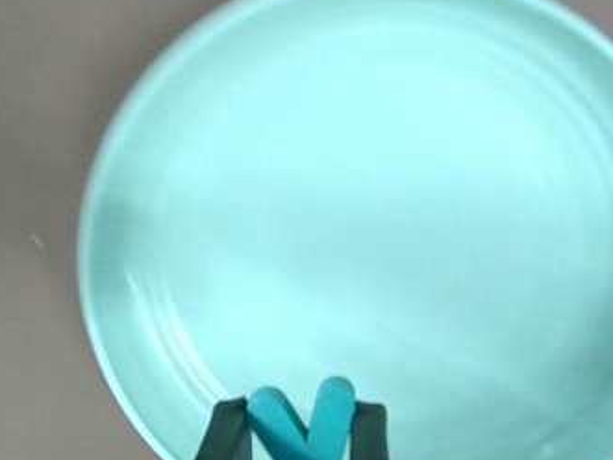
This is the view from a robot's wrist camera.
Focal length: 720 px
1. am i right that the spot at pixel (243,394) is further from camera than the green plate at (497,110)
Yes.
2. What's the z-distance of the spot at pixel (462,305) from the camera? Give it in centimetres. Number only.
24.7
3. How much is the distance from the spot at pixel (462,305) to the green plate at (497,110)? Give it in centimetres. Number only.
6.8
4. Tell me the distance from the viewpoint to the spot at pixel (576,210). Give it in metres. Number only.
0.231
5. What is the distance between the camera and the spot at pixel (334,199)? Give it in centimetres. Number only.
23.9
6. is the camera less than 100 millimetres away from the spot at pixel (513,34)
No.
